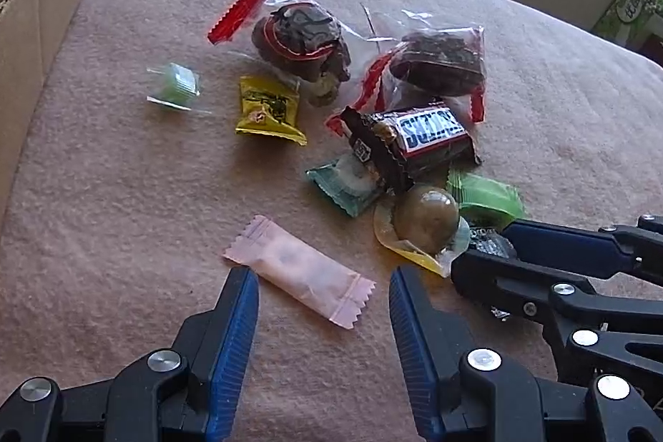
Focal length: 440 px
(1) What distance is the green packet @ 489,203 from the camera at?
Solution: 18.6 cm.
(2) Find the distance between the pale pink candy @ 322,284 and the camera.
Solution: 14.3 cm.
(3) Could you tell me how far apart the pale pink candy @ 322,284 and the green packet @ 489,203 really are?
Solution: 8.8 cm.
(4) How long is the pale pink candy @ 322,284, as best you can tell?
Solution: 4.8 cm.
